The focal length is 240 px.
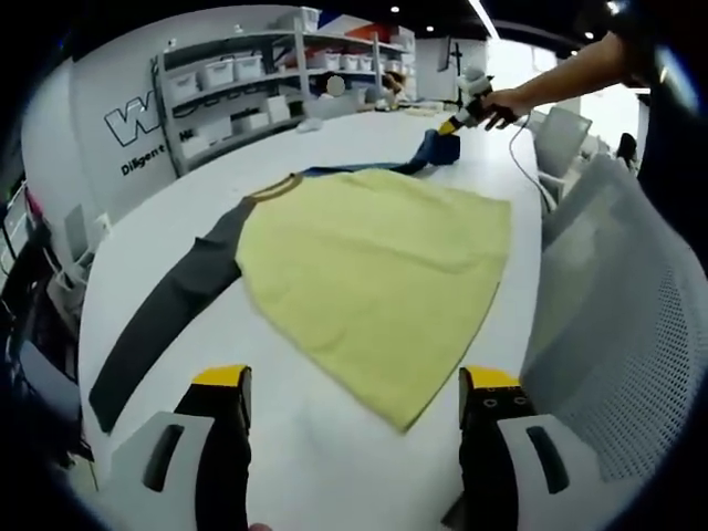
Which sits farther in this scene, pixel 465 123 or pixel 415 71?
pixel 415 71

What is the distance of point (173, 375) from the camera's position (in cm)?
16.0

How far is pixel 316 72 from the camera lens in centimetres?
203.6

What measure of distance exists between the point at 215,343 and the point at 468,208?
37.8cm

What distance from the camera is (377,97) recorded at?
3092mm

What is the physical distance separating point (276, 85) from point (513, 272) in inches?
129.62

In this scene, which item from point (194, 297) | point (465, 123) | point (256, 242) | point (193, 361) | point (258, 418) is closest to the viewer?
point (258, 418)

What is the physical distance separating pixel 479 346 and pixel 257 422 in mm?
189

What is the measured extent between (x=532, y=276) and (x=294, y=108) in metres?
3.134

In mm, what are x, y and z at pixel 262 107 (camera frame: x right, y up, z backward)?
(-1048, 1715, -1996)

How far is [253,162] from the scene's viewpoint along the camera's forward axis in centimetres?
66.5

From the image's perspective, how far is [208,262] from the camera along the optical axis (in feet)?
0.915

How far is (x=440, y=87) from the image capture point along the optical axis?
353.8 cm

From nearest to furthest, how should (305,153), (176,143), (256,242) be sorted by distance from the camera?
(256,242), (305,153), (176,143)

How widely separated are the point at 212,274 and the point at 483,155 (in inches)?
28.00

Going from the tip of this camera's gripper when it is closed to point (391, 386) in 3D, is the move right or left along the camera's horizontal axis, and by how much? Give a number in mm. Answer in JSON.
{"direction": "right", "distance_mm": 27}

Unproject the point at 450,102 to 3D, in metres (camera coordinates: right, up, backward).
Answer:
(0.848, 1.492, -1.660)

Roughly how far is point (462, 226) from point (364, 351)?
0.708 ft

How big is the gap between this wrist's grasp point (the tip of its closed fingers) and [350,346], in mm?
62

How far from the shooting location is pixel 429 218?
31.1 cm

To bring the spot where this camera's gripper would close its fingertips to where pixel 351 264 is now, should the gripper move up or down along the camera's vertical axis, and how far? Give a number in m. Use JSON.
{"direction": "up", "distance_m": 0.050}

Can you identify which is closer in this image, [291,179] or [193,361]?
[193,361]

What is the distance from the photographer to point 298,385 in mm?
162

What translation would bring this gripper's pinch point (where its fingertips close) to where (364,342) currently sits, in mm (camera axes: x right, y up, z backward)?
(7, -13, -62)

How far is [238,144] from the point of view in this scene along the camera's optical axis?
7.092ft

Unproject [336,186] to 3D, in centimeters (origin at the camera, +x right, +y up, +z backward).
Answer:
(-3.9, 14.2, -40.9)

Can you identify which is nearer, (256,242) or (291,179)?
(256,242)
